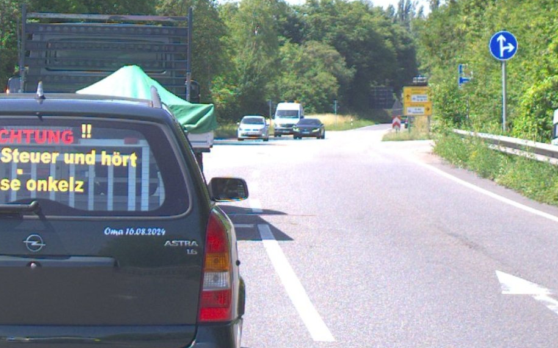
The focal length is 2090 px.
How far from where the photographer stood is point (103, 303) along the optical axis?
7.84 m

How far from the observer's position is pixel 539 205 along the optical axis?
93.9ft

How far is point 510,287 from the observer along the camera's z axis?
643 inches

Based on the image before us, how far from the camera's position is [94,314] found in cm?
786

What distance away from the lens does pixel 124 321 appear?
25.5ft

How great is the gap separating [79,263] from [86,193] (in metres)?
0.26

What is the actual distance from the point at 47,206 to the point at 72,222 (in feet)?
1.39

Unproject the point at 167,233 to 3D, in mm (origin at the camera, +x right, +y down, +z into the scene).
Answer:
(-416, 220, 7837)

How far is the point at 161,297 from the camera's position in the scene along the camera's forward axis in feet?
25.8

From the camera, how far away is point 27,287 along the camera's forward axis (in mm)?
7807

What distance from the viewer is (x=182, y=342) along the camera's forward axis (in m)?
7.86

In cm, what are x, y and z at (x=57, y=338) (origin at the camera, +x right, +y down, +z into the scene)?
(-83, 62, 785)

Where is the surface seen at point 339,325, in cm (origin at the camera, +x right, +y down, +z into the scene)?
(38, 96, 1343)

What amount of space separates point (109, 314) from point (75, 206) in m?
0.92

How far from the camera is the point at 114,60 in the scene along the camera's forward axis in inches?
977

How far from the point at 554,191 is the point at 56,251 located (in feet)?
74.5

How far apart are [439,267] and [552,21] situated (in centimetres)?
3612

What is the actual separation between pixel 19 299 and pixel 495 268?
10.8 metres
